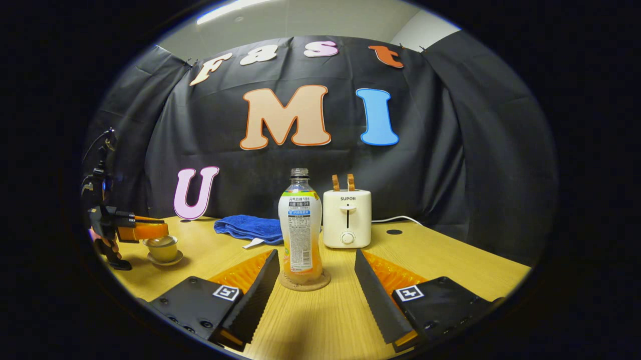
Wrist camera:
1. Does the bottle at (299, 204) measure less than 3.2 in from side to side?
Yes
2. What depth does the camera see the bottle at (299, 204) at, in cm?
21.9 cm
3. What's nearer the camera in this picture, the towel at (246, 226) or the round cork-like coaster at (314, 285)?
The round cork-like coaster
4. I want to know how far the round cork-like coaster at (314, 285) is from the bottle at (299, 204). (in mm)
171 mm
